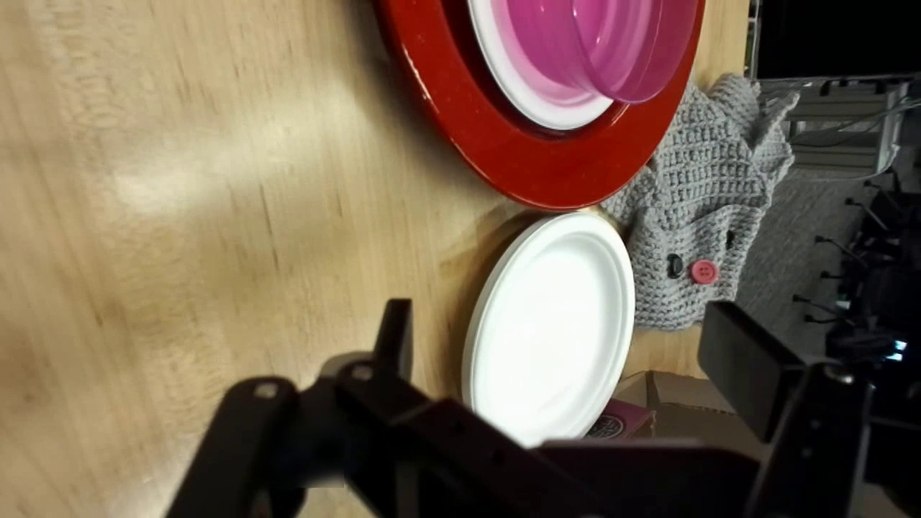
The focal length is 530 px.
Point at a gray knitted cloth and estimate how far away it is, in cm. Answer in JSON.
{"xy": [706, 180], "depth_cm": 37.3}
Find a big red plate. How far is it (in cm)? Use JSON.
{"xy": [532, 170], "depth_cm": 25.6}
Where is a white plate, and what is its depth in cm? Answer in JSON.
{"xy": [550, 339], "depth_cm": 32.2}
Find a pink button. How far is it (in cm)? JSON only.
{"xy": [704, 271], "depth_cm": 37.4}
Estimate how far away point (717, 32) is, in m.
0.390
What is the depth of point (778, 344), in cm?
12.9
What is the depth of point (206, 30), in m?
0.170
